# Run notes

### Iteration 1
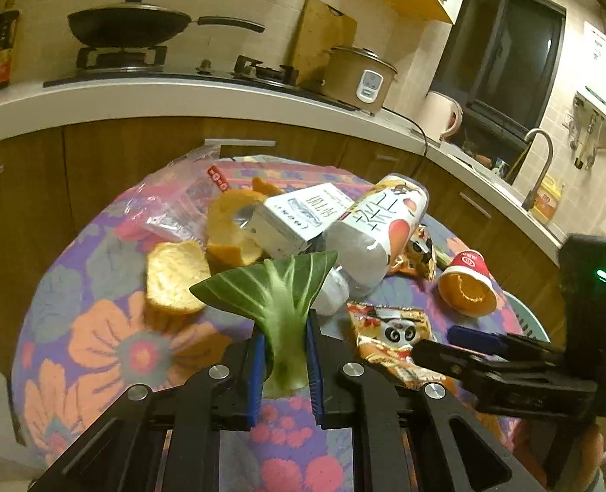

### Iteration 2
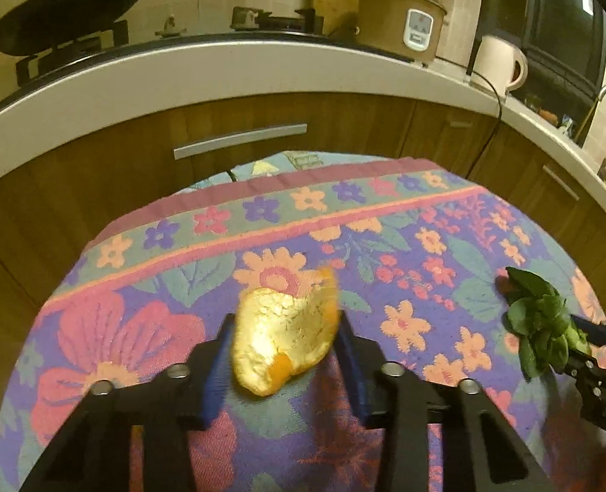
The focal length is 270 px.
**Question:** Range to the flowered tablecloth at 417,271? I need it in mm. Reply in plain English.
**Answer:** About 169 millimeters.

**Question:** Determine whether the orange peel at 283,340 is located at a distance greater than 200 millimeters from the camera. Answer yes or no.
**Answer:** no

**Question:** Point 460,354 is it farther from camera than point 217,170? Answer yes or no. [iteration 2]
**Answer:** no

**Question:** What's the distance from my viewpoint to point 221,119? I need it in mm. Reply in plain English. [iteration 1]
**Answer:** About 381 millimeters.

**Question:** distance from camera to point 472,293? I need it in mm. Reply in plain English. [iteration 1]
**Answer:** Depth: 254 millimeters.

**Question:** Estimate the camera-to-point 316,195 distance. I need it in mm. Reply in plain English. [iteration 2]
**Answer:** Point 316,195 sits about 212 millimeters away.

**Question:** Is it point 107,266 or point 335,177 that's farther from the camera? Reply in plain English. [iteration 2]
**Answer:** It's point 335,177.

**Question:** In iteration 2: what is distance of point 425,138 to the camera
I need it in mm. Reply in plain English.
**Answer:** Around 440 millimeters.

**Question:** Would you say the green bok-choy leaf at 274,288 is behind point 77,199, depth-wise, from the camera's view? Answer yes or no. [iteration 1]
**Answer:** no

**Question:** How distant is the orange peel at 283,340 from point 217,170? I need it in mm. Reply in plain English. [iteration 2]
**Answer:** About 196 millimeters.

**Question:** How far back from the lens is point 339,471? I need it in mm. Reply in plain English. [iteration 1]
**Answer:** Depth: 116 millimeters.

